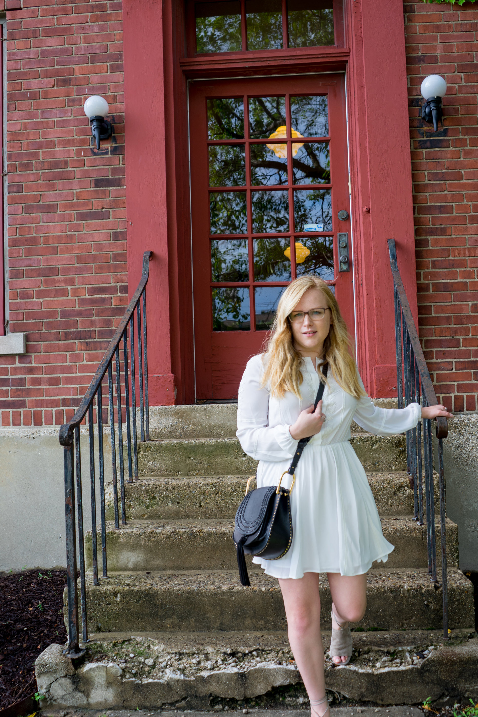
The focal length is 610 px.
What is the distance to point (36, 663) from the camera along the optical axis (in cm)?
262

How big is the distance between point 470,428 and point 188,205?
258 cm

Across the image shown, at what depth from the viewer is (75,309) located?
14.5 ft

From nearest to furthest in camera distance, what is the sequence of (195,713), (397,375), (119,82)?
(195,713) → (397,375) → (119,82)

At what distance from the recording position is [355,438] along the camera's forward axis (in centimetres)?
352

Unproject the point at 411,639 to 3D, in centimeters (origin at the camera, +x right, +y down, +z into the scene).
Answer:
(75, 122, 258)

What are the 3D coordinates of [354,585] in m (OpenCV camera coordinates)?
(0.42, 0.83, 2.18)

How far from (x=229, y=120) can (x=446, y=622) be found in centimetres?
384

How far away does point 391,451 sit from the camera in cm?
350

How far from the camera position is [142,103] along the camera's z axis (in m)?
4.42

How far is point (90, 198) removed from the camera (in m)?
4.47

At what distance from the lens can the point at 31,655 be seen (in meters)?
3.15

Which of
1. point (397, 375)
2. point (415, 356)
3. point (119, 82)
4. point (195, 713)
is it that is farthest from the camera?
point (119, 82)

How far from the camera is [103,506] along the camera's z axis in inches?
119

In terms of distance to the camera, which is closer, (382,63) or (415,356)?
(415,356)

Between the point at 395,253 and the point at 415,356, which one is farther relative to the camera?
the point at 395,253

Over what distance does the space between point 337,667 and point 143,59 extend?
4049mm

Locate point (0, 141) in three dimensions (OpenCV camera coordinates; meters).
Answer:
(-1.77, -1.61, 4.73)

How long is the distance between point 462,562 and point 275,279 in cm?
241

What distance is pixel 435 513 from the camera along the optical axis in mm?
3305

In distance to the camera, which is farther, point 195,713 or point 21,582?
point 21,582

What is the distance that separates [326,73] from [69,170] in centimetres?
204

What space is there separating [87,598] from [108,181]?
288 cm
